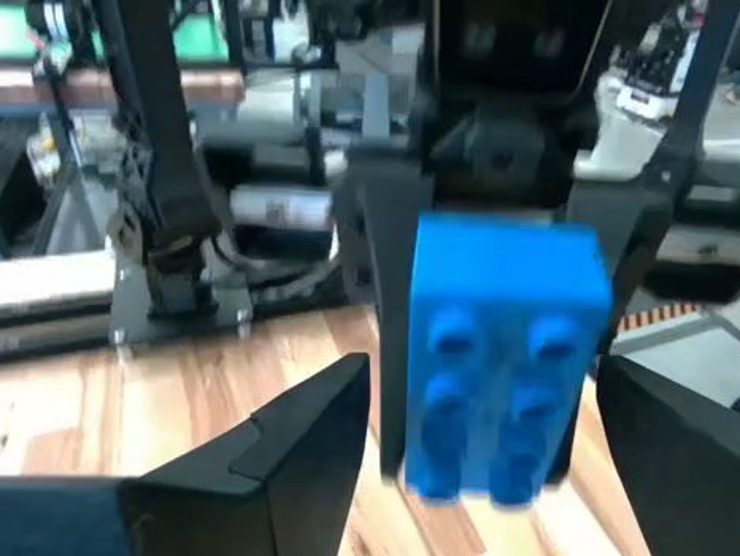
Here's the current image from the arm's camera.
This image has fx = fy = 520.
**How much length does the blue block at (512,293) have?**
roughly 5.9 cm

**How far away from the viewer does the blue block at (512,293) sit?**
roughly 8.4 cm

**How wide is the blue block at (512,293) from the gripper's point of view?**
roughly 3.1 cm

